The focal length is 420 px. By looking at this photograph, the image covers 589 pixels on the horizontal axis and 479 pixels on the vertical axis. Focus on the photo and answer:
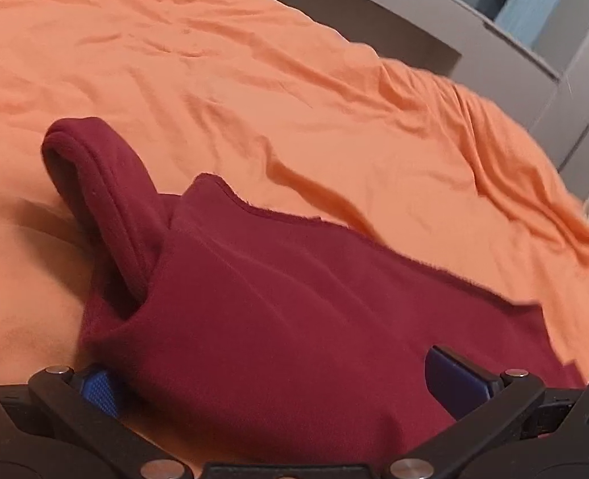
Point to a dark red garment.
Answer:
(283, 309)

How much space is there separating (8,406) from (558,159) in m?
2.230

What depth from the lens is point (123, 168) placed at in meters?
0.152

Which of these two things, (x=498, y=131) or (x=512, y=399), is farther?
(x=498, y=131)

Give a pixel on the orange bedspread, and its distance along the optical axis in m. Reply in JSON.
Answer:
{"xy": [113, 53], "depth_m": 0.479}

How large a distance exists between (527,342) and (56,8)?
768 millimetres

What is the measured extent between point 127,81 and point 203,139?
122mm

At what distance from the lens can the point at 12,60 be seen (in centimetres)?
34.9

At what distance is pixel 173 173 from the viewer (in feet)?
1.203

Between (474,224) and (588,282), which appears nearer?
(474,224)

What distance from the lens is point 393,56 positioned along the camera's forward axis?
1810mm

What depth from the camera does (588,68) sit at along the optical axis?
59.97 inches

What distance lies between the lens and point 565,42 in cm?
160.6

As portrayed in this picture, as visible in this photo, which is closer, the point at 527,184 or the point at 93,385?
the point at 93,385

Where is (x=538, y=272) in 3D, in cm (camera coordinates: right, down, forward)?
(37.3, 5.0, 57.2)

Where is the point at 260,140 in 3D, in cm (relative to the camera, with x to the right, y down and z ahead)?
(-3.7, -10.8, 45.6)

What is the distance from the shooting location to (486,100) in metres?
0.895

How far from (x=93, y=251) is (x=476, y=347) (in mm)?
301

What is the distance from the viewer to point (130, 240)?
14.3 cm
